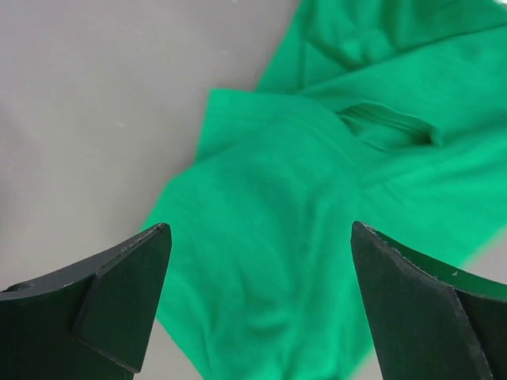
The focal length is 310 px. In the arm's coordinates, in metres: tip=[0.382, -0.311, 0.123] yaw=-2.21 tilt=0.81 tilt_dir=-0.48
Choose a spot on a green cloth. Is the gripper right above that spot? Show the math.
Green cloth: at (374, 120)
Spot straight below the gripper: (278, 207)
Offset right in the image ≈ 0.068 m
Offset up in the image ≈ 0.063 m
Image right, in the arm's axes = (cos(yaw), sin(yaw)) = (cos(-2.21), sin(-2.21)) = (-0.597, -0.803)
Image up, in the arm's axes = (-sin(yaw), cos(yaw)) = (0.803, -0.597)
Move = offset right × image right + offset up × image up = 0.068 × (-0.597, -0.803) + 0.063 × (0.803, -0.597) = (0.010, -0.092) m
Goal = tip + move = (0.382, -0.311) + (0.010, -0.092) = (0.392, -0.403) m
Length of the move = √(0.010² + (-0.092)²) = 0.093 m
Lined up (within 0.02 m)? 0.093 ≥ 0.02, so no
